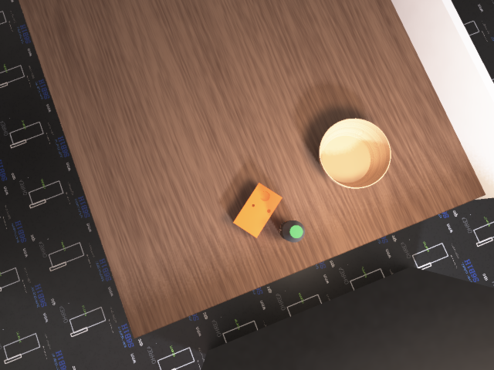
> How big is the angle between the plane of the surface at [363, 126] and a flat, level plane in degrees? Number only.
78
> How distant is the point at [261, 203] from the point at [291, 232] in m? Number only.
0.134
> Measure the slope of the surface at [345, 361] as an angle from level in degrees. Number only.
90
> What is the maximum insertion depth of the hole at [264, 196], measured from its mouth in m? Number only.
0.006
